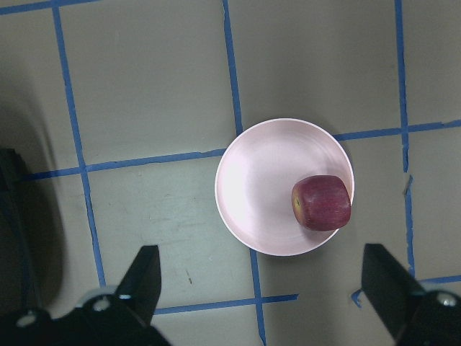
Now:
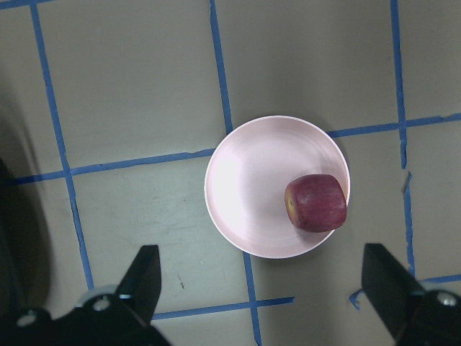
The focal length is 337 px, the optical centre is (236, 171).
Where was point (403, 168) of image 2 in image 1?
[405, 171]
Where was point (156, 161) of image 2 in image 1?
[169, 160]
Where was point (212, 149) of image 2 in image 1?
[223, 149]
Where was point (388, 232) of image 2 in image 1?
[390, 233]
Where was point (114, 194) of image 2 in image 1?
[127, 190]
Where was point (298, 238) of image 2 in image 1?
[303, 237]
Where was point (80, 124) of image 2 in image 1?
[96, 123]
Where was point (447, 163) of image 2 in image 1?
[447, 168]
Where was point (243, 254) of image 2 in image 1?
[250, 251]
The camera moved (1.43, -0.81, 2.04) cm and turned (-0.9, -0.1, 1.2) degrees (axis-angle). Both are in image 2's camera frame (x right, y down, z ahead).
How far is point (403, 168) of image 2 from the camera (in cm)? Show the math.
Match in image 1: (405, 171)
Lens distortion: small
Without the rotation = (405, 171) rotated by (0.9, 0.1, -1.2) degrees = (406, 162)
Shift in y = 162 - 168 = -6 px, too small to triangulate
Estimated depth ≈ 47.7 cm
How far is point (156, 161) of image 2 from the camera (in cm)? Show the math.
Match in image 1: (169, 160)
Lens distortion: small
Without the rotation = (169, 160) rotated by (0.9, 0.1, -1.2) degrees = (169, 156)
Shift in x = 169 - 156 = 13 px
Pixels from centre = 169 - 236 = -67 px
Depth = (focal length * move right - pixels from centre * move ahead) / shift = (337 * 1.43 - (-67) * 2.04) / 13 = (481.91 - (-136.68)) / 13 = 618.59 / 13 = 47.6 cm
